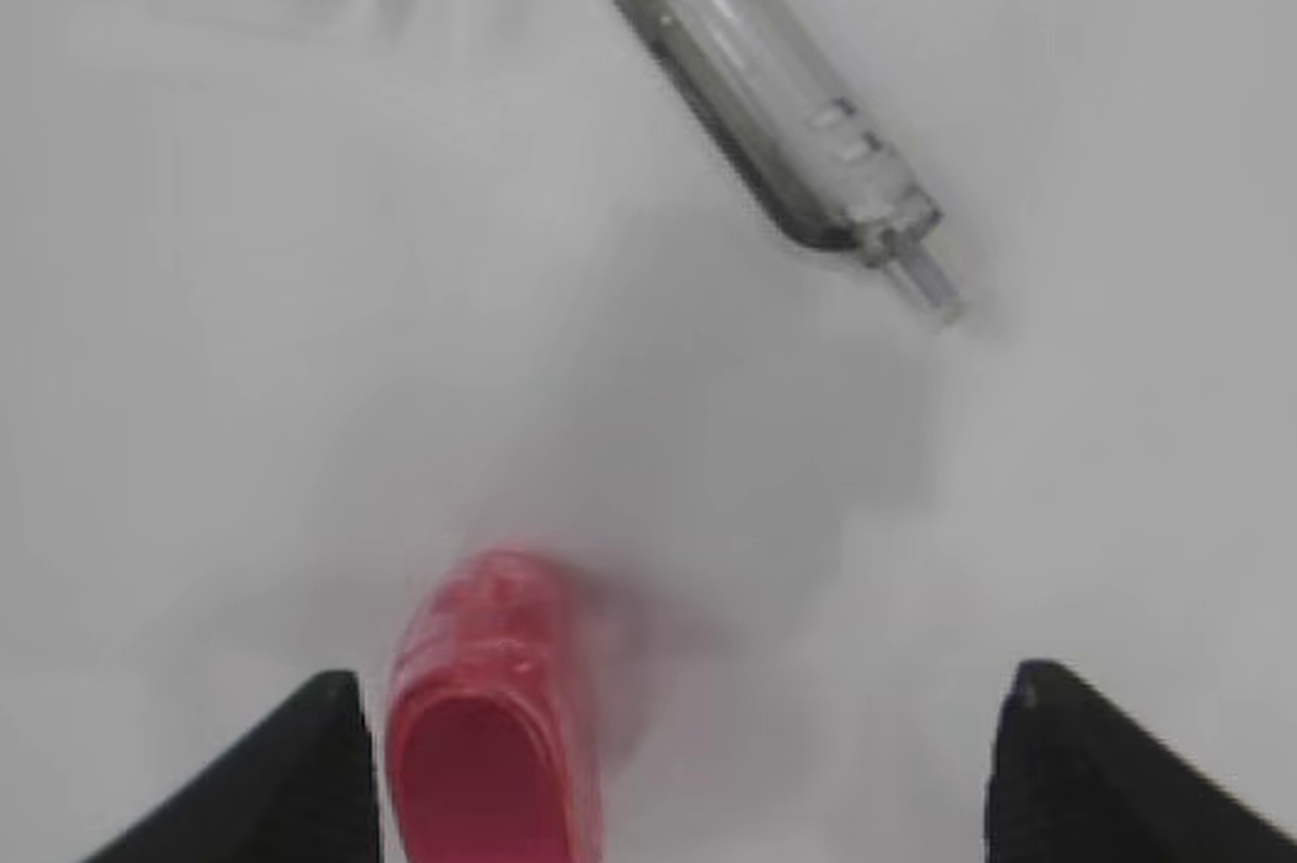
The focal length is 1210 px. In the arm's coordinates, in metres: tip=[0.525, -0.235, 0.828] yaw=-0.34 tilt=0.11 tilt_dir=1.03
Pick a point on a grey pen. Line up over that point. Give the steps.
Grey pen: at (762, 85)
Going straight down, the gripper lands at: (662, 547)
Gap right in the picture: about 0.011 m
Gap up in the picture: about 0.058 m
Picture right, in the arm's axes = (cos(yaw), sin(yaw)) = (cos(-0.34), sin(-0.34)) = (0.943, -0.333)
Picture up, in the arm's axes = (-sin(yaw), cos(yaw)) = (0.333, 0.943)
Move = gap right * picture right + gap up * picture up = 0.011 * (0.943, -0.333) + 0.058 * (0.333, 0.943) = (0.030, 0.051) m
Target = tip + move = (0.525, -0.235) + (0.030, 0.051) = (0.555, -0.184) m
Length of the move = sqrt(0.030^2 + 0.051^2) = 0.059 m
Lined up already (within 0.02 m)? 0.059 >= 0.02, so no
